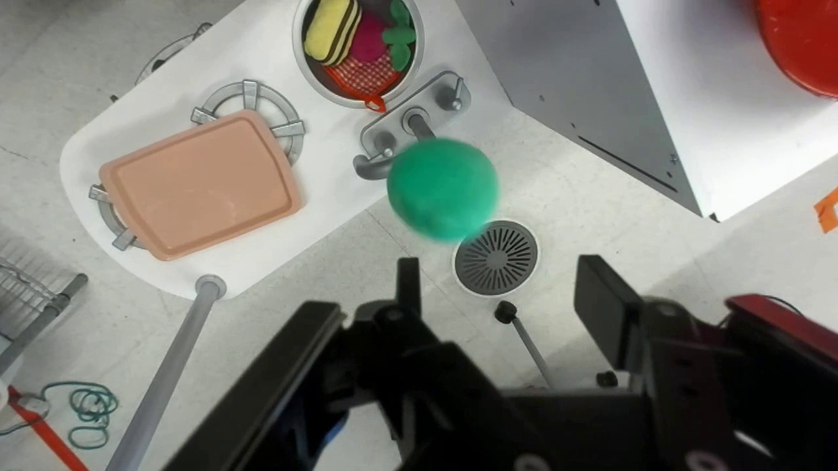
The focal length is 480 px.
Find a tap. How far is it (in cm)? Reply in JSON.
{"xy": [419, 122], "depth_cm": 60.4}
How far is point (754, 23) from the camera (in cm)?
26.6
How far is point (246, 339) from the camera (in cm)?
129.1
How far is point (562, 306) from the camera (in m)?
1.321
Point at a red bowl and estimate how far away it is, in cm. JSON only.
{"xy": [808, 42], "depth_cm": 25.1}
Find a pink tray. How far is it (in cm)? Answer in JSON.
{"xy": [200, 186], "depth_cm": 62.4}
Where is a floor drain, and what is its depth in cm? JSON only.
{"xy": [495, 260], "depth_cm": 123.7}
